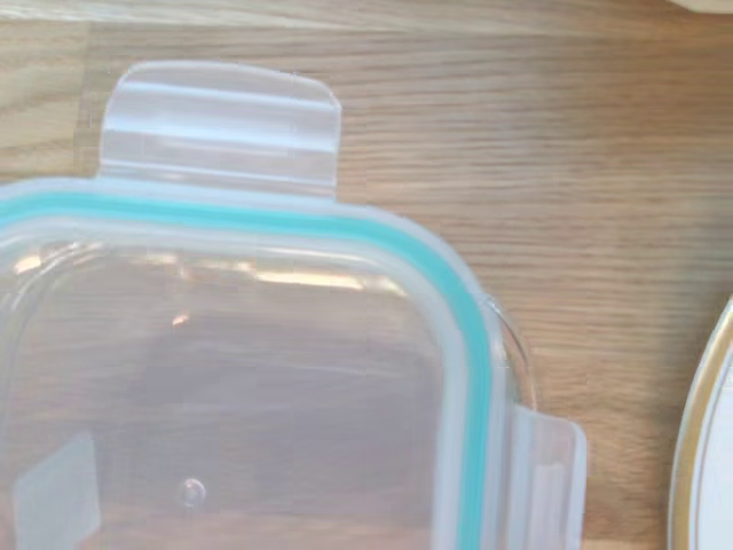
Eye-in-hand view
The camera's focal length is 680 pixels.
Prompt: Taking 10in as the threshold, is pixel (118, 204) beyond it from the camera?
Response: Nope.

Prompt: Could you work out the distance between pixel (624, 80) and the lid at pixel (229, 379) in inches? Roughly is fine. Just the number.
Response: 6

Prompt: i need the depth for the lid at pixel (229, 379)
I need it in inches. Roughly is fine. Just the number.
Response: 8

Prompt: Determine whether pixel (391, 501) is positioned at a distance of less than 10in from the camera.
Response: Yep.

